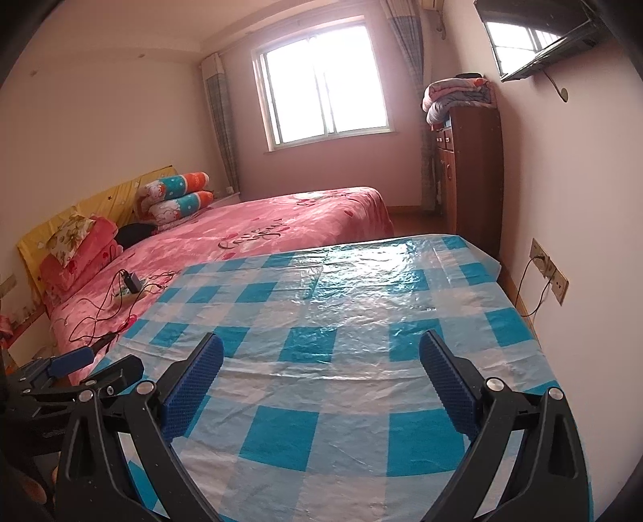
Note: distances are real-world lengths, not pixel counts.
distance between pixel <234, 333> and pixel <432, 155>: 239.2 centimeters
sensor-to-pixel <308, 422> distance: 17.4 centimeters
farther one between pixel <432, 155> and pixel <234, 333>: pixel <432, 155>
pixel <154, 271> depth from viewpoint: 90.6 centimeters
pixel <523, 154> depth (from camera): 76.5 centimeters
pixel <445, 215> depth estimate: 182.2 centimeters
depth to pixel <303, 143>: 249.5 centimeters
